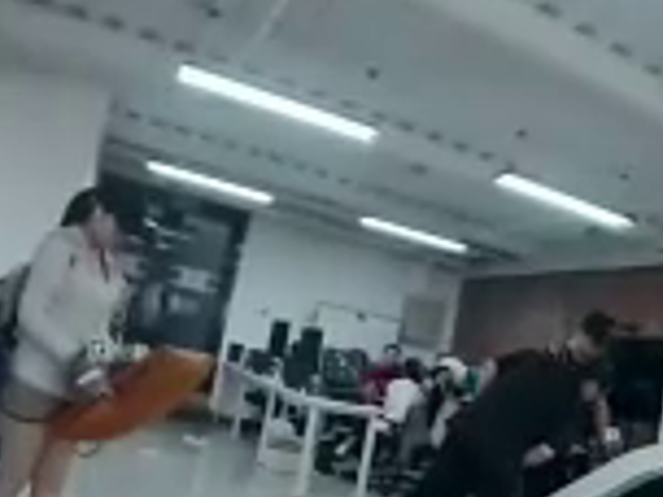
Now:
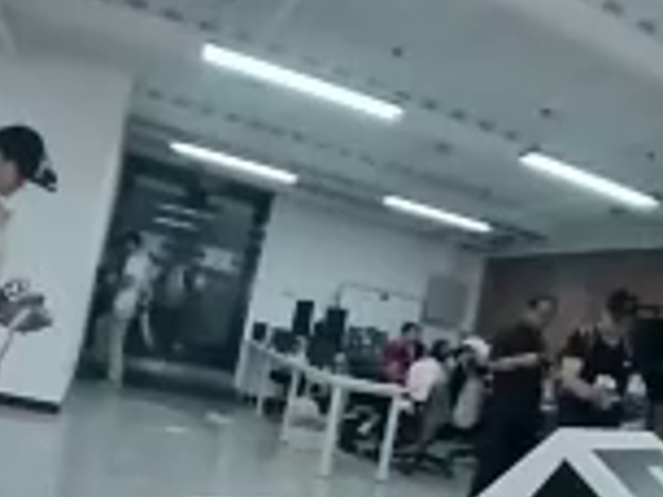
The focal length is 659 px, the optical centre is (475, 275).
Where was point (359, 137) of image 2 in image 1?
[336, 158]
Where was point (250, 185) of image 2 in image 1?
[227, 205]
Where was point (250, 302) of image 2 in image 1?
[226, 323]
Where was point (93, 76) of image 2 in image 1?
[69, 95]
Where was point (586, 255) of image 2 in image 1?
[562, 274]
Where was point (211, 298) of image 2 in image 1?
[186, 319]
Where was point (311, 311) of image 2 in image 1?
[288, 332]
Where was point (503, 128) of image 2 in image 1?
[479, 149]
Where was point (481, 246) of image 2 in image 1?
[458, 266]
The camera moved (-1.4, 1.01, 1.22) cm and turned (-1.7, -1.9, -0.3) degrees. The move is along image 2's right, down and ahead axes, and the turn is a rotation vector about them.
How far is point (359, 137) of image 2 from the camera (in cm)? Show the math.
In image 1: (336, 158)
Lens distortion: small
With the camera's turn undone = (336, 158) rotated by (1.7, 1.9, 0.3) degrees = (359, 138)
Parallax in y = 138 - 137 = 1 px, too small to triangulate
Estimated depth ≈ 511.1 cm
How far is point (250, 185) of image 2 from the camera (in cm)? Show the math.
In image 1: (227, 205)
Lens distortion: too large to triangulate
Estimated depth ≈ 537.6 cm
